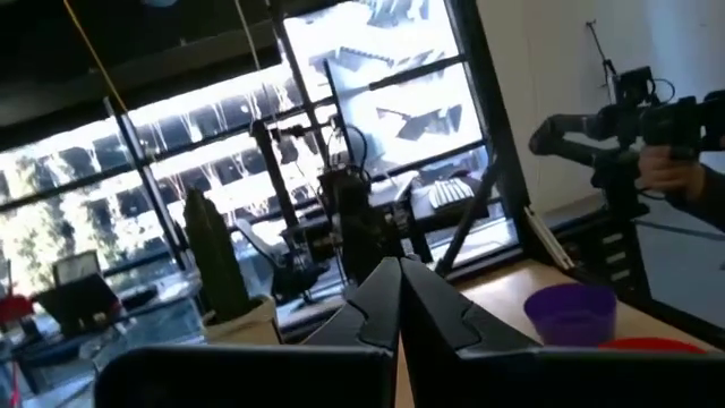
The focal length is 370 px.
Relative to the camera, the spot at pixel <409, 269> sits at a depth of 3.7 inches.
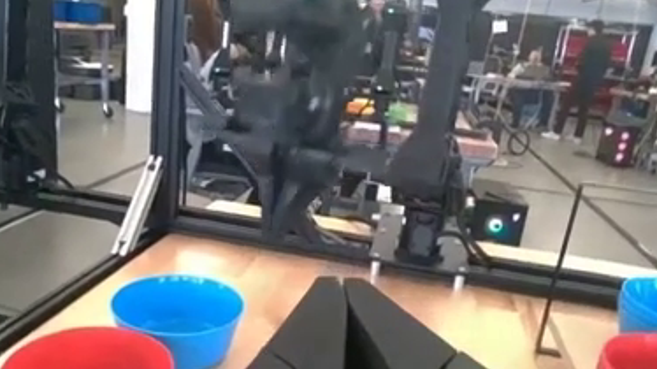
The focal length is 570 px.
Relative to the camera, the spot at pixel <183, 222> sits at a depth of 29.8 inches.
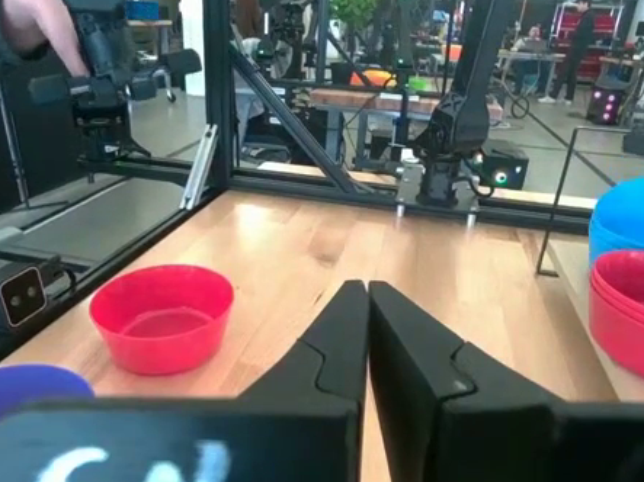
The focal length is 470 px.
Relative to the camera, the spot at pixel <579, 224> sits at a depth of 25.6 inches.
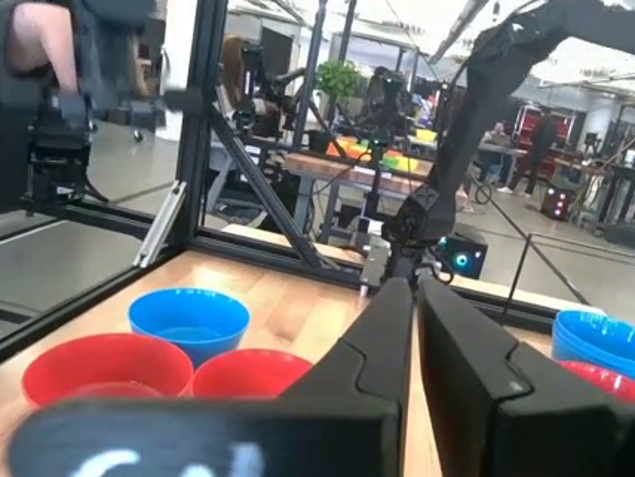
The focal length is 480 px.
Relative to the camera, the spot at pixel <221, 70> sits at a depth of 27.6 inches.
